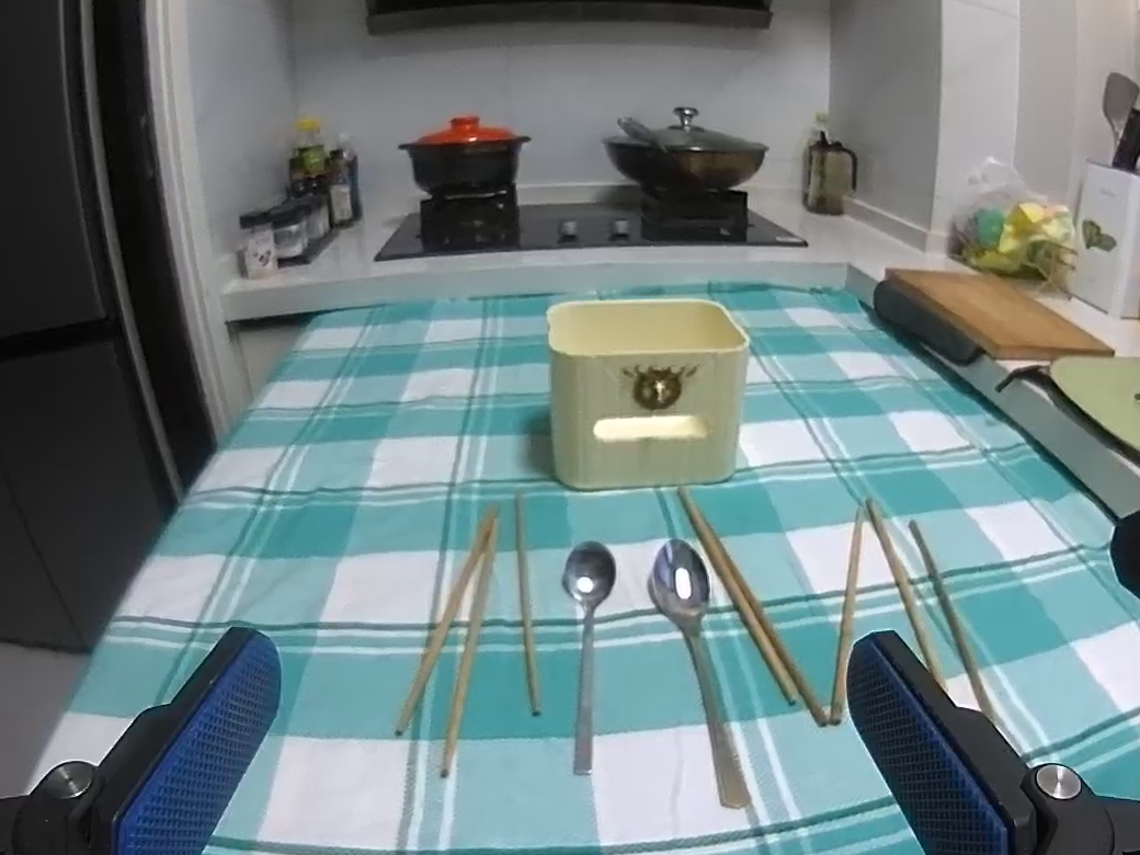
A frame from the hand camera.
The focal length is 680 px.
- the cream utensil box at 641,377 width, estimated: 15.5 centimeters.
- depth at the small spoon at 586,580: 45.4 centimeters.
